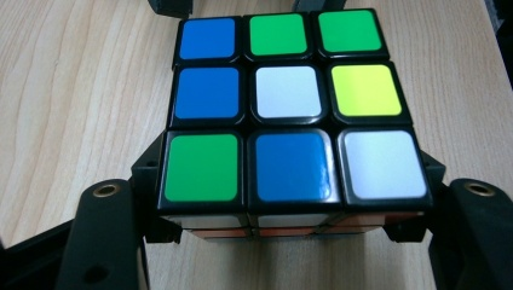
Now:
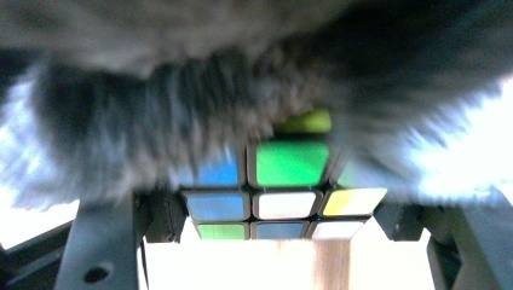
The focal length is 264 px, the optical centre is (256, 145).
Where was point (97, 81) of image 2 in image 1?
out of view
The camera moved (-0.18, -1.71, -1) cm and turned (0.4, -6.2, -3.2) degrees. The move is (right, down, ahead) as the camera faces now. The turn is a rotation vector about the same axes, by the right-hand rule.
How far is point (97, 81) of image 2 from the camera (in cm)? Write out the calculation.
Same point in image 1: out of view, so can't triangulate
Estimated depth ≈ 5.7 cm
